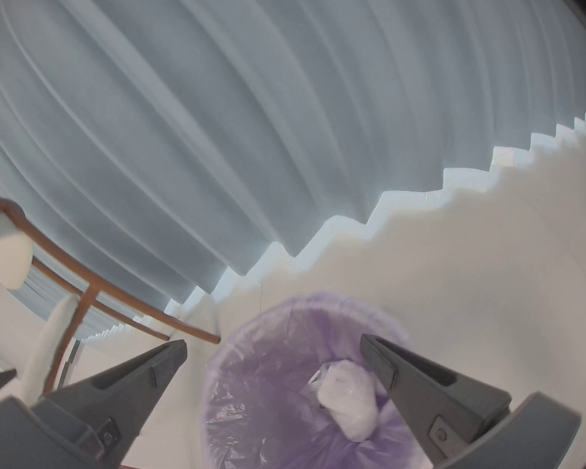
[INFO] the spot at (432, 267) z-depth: 360 millimetres.
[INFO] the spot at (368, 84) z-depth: 337 millimetres.
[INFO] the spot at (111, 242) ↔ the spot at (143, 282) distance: 239 millimetres.
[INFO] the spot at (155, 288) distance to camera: 637 millimetres.
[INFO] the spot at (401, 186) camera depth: 496 millimetres.
